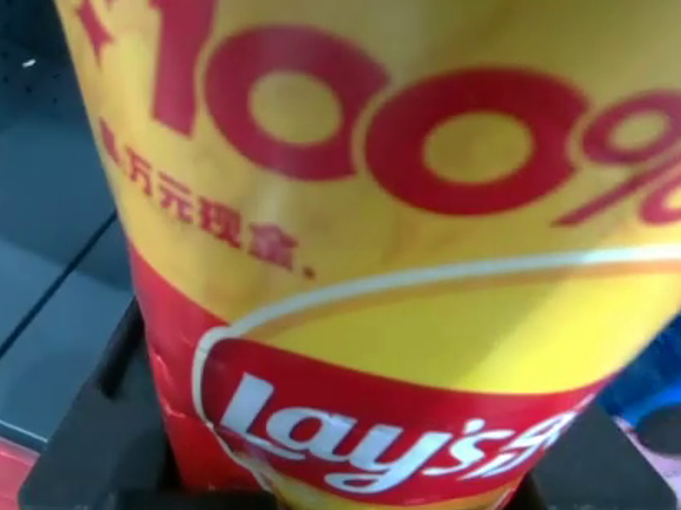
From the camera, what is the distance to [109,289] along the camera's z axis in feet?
1.151

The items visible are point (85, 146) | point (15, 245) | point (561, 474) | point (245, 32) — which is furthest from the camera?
point (85, 146)

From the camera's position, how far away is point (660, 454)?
1.217 feet

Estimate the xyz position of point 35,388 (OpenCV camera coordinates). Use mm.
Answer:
(-168, 74, 282)

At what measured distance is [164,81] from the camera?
39 millimetres

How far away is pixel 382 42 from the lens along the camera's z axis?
0.115 feet

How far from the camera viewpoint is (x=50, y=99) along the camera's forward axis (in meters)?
0.442

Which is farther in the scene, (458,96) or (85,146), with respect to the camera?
(85,146)

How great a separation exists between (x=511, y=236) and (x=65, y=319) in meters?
0.335

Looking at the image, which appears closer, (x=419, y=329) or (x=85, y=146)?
(x=419, y=329)

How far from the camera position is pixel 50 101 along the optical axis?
442 mm

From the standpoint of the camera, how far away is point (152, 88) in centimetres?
4.0

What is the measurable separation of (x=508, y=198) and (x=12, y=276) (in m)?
0.358

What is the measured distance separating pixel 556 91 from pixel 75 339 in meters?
0.333

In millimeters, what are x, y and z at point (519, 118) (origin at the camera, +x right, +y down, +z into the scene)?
(12, -9, 38)

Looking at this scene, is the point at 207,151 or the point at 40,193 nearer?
the point at 207,151

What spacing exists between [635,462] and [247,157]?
7.6cm

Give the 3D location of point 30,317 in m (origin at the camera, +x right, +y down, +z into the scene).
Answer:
(-0.191, 0.039, 0.315)

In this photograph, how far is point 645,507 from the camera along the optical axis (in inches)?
3.09

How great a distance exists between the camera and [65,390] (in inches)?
11.39

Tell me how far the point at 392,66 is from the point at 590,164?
0.052 ft

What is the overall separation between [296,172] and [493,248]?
0.017 metres

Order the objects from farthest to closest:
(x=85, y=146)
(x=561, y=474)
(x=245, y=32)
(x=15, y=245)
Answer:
(x=85, y=146)
(x=15, y=245)
(x=561, y=474)
(x=245, y=32)
